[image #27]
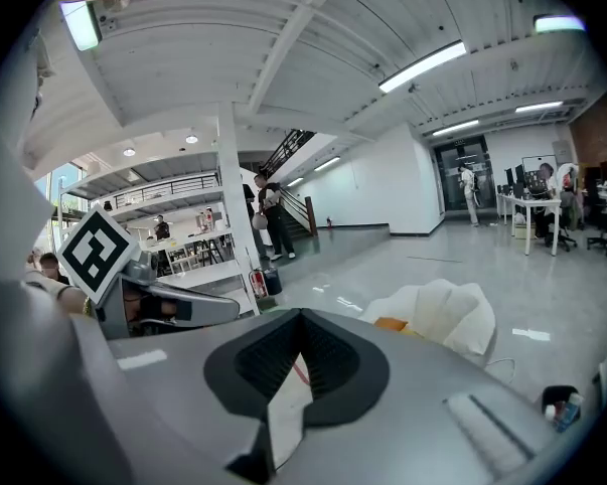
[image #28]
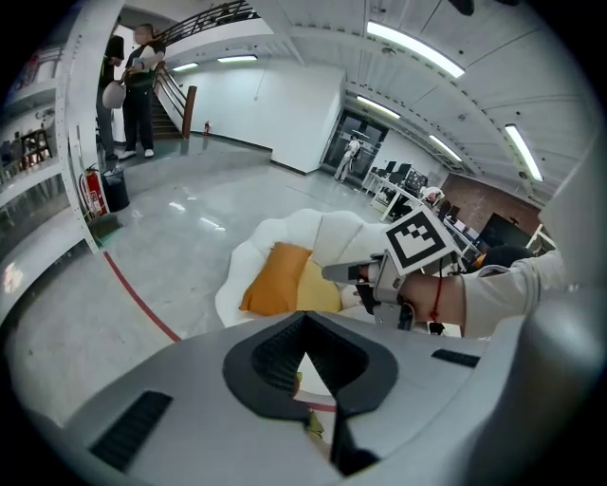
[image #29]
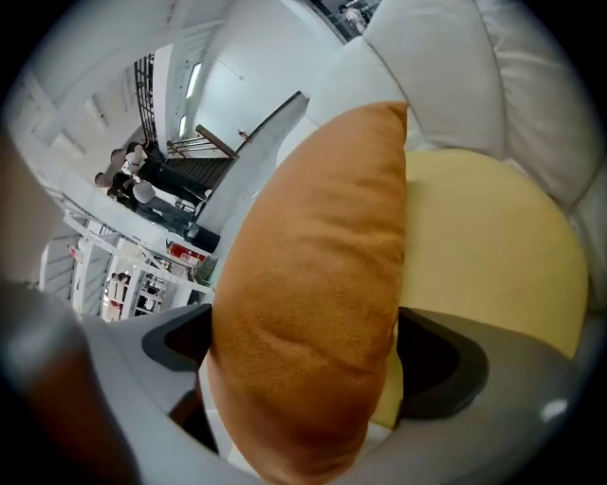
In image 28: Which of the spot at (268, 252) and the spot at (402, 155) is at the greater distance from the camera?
The spot at (402, 155), I'd say.
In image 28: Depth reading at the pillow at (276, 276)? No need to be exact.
Around 0.5 m.
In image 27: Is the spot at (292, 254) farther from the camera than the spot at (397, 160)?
Nope
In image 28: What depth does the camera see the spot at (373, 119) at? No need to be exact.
It's about 3.8 m away.
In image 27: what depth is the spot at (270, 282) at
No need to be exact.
It's about 2.0 m away.
